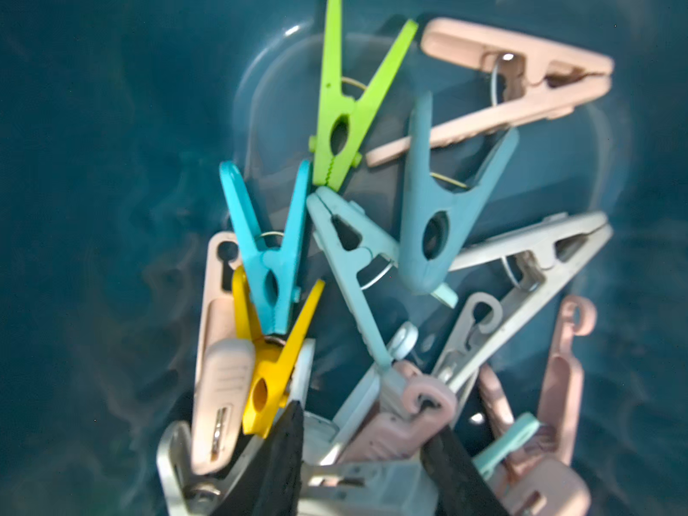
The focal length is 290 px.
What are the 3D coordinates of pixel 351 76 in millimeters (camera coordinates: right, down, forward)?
(3, -58, 98)

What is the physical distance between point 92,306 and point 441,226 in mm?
93

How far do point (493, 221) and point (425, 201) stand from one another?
37mm

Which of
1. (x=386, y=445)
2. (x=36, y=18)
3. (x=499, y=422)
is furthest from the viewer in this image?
(x=499, y=422)

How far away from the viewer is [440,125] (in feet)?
0.295

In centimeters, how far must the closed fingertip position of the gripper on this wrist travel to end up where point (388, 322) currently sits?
3.1

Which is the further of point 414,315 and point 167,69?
point 414,315

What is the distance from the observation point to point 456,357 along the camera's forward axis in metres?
0.100

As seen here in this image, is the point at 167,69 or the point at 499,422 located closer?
the point at 167,69

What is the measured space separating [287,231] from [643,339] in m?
0.115

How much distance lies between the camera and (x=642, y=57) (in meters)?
0.079

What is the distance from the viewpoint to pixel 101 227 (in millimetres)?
72

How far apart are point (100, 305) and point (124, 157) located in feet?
0.112

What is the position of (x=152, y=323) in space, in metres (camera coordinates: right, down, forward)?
(-0.056, 0.018, 0.090)

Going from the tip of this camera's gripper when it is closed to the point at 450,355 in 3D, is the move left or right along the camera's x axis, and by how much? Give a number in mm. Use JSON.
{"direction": "right", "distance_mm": 32}

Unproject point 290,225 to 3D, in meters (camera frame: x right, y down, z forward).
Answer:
(-0.017, -0.010, 0.097)

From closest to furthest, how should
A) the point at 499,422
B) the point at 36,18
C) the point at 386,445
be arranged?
the point at 36,18
the point at 386,445
the point at 499,422

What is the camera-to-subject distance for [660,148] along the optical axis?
3.25 inches

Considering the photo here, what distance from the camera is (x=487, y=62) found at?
92 mm

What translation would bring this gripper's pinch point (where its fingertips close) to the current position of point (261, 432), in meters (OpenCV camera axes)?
(-0.035, 0.008, 0.008)

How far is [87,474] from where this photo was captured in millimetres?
77

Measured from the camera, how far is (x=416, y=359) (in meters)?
0.108

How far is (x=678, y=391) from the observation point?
7.4 centimetres

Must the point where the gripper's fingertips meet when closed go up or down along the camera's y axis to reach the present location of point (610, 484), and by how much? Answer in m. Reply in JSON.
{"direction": "down", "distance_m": 0.019}

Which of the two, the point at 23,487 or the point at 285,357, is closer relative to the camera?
the point at 23,487

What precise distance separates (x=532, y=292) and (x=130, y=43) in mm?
129
